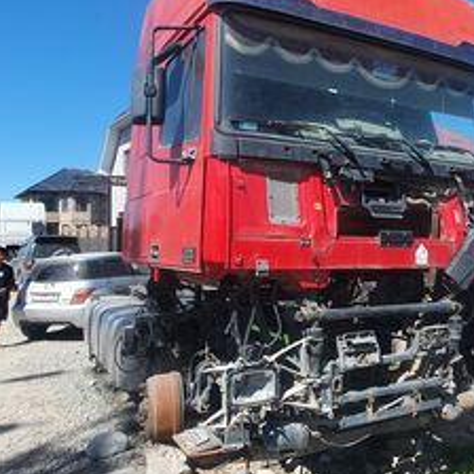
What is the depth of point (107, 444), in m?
6.082
